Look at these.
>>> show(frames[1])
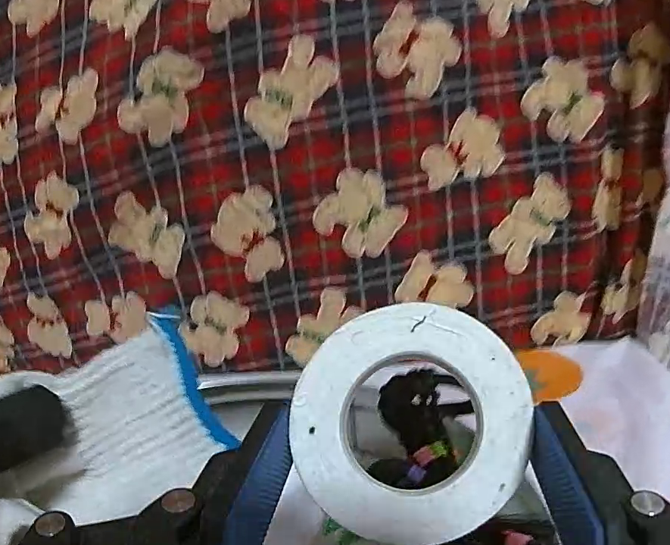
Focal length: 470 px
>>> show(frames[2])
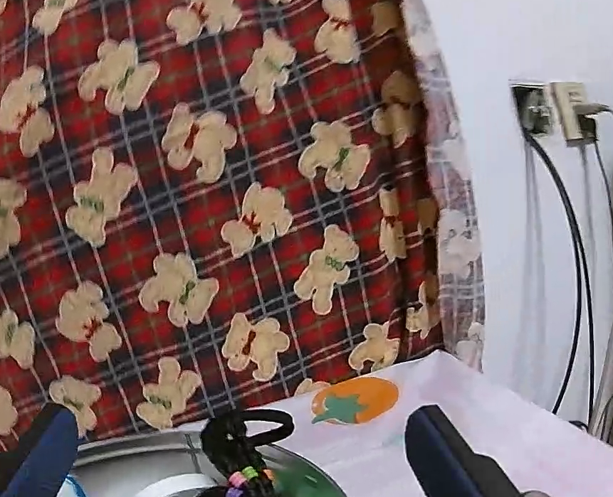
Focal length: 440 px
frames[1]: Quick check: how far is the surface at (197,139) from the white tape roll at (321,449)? 30 centimeters.
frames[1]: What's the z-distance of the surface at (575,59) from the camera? 33 centimeters.
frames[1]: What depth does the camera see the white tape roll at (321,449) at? 11 centimeters.
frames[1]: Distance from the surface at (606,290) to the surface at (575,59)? 22 centimeters.
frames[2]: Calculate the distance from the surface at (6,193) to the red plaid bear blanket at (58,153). 6 centimeters.
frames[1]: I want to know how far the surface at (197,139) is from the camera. 35 centimeters.
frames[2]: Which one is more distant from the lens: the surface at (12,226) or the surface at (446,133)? The surface at (446,133).
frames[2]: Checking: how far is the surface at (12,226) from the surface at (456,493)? 40 centimeters.
